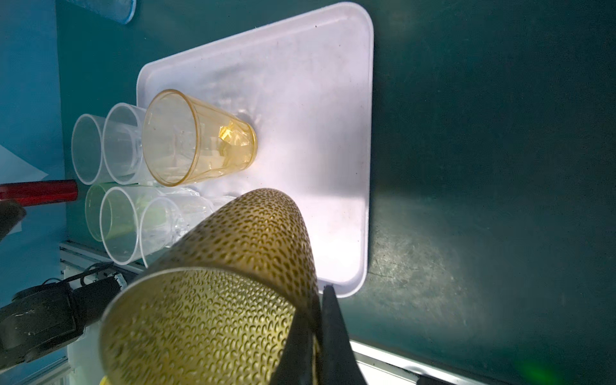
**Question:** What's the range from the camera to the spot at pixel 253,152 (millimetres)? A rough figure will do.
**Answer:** About 263 mm

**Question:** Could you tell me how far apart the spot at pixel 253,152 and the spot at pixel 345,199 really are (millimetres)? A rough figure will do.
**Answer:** About 123 mm

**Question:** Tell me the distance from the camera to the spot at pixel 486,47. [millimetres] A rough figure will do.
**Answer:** About 171 mm

